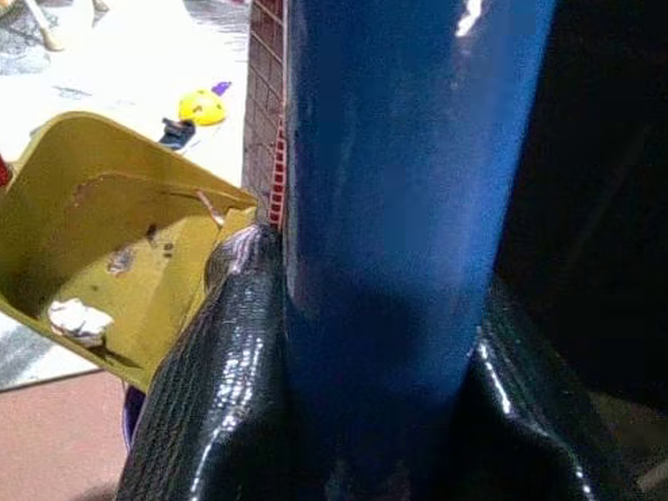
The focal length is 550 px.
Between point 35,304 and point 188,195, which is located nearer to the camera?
point 35,304

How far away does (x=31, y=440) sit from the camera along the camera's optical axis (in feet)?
2.727

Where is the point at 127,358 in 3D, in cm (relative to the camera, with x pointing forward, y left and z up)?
(57.7, 21.9, -11.4)

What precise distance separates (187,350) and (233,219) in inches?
24.52

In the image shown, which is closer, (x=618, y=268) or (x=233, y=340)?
(x=233, y=340)

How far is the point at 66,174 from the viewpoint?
0.606 m

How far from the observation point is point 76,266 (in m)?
0.599

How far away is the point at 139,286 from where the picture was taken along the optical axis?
0.612 m

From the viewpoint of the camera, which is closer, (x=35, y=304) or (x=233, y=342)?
(x=233, y=342)

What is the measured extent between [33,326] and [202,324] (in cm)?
51.5

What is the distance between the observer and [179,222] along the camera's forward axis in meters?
0.659

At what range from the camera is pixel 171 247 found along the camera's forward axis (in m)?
0.645

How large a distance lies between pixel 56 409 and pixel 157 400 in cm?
95.0

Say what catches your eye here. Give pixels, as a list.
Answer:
- blue pole (400, 176)

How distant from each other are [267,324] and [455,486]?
28mm

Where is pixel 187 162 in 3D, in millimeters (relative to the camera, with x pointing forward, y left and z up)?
(653, 178, 107)

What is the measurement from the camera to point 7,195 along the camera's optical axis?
1.683 ft

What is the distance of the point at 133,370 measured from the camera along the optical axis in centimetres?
56.1
